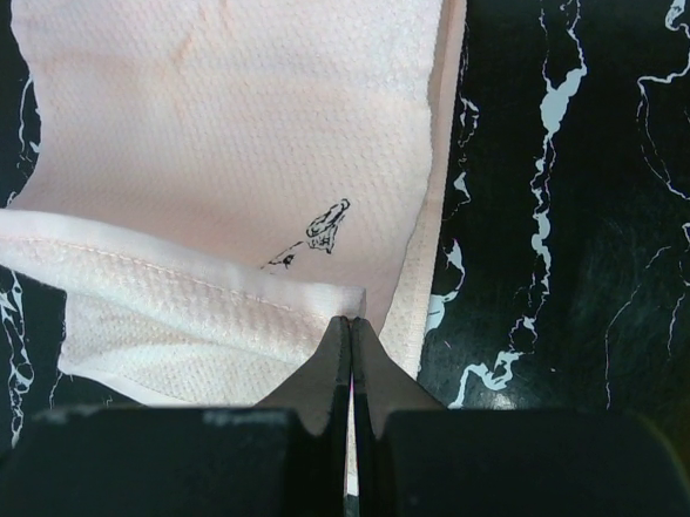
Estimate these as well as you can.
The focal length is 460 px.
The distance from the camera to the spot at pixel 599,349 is 19.8 cm.
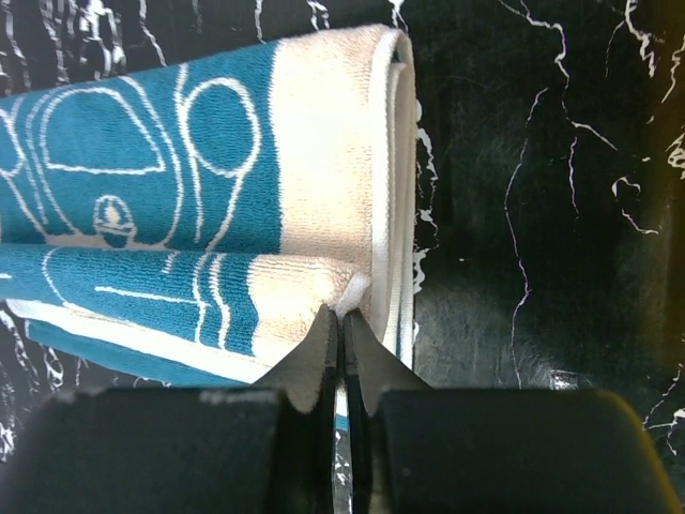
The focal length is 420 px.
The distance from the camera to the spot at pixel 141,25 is 23.2 cm.
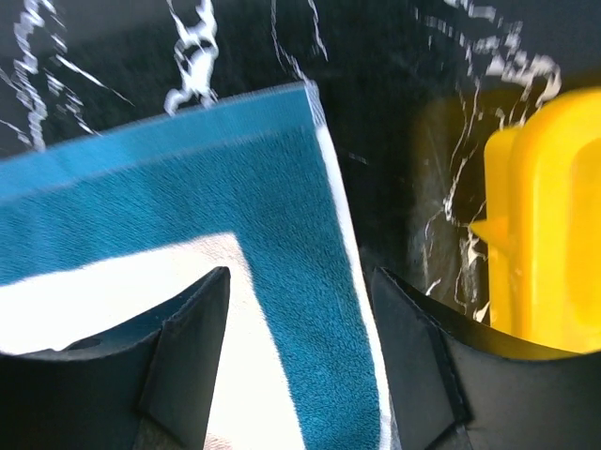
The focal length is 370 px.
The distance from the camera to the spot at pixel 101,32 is 14.4 cm.
